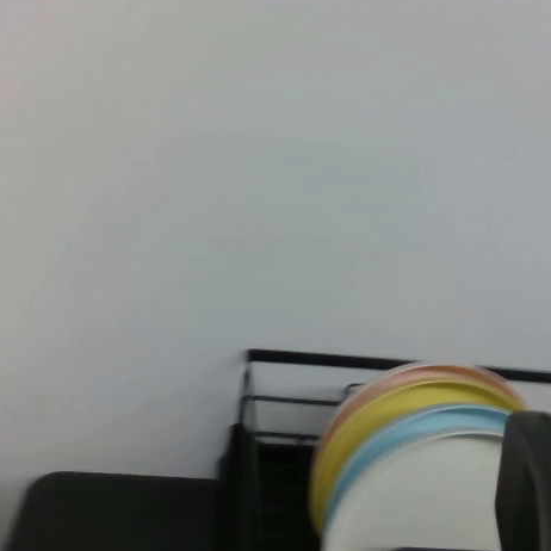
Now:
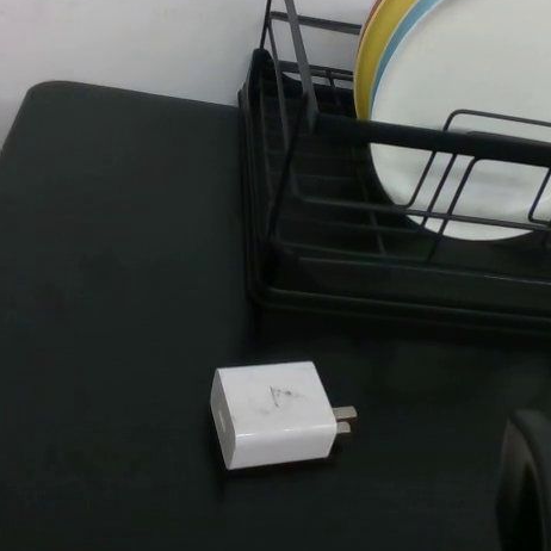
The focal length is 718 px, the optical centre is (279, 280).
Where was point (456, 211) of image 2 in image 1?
out of view
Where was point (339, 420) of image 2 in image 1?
out of view
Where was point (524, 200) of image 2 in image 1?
out of view
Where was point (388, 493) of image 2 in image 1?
out of view
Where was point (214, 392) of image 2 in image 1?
out of view
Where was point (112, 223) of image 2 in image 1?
out of view
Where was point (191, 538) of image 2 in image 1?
out of view
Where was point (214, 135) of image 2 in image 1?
[194, 522]
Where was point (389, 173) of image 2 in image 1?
out of view
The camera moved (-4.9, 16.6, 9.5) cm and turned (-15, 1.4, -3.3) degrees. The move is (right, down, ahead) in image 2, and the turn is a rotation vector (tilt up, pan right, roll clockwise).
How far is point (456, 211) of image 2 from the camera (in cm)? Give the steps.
In image 1: out of view, so can't triangulate
Depth ≈ 52.8 cm
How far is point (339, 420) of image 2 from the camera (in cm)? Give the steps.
In image 1: out of view, so can't triangulate
Depth ≈ 37.7 cm
